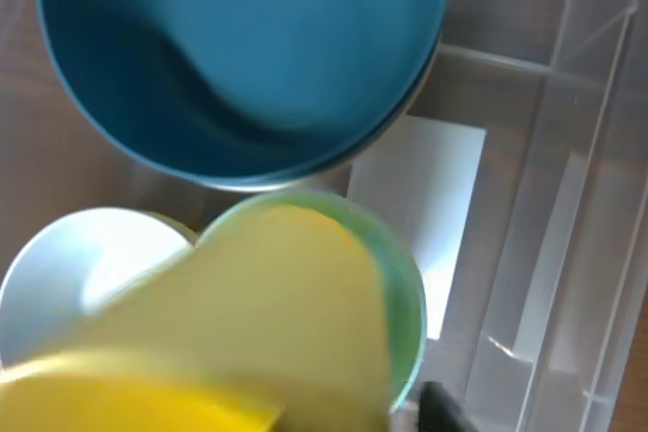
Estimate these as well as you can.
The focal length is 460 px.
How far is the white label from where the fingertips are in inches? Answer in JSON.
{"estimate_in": 7.3}
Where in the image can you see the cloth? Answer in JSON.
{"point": null}
